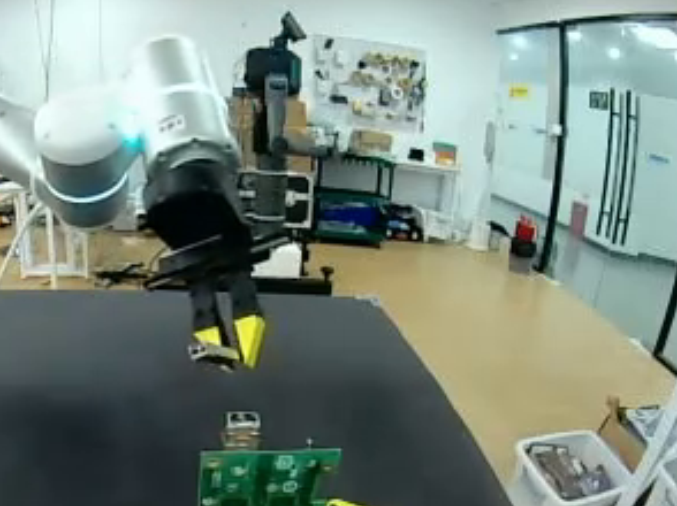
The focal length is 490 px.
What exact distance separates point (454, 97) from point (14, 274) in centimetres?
399.0

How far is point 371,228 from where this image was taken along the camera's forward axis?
406.4 cm

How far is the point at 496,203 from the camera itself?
471.7 centimetres

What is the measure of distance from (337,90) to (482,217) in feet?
6.06

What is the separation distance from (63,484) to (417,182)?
443.5 centimetres

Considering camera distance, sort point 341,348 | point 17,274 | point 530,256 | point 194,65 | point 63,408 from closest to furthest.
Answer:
point 63,408, point 194,65, point 341,348, point 17,274, point 530,256

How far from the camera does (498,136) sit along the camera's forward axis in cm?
461.2

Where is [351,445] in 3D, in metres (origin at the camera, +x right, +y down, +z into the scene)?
(0.019, 0.180, 0.442)

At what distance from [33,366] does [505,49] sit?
4.87 m

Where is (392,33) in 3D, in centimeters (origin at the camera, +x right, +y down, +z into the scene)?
(63.1, -198.0, 413.0)

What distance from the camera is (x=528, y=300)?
332.2 centimetres

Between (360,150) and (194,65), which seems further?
(360,150)

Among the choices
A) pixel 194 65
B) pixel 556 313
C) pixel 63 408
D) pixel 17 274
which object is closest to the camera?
pixel 63 408

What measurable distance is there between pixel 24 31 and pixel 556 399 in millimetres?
4581

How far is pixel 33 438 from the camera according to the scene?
351 millimetres

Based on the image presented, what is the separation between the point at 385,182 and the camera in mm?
4431

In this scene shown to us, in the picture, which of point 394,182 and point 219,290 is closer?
point 219,290

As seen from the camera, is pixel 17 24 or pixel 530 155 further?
pixel 530 155

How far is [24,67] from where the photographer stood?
3.33 meters

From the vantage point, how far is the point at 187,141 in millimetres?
415

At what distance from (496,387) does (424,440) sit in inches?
70.15

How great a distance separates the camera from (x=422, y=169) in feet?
14.81

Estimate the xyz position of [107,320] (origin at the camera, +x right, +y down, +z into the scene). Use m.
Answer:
(-0.313, 0.090, 0.603)
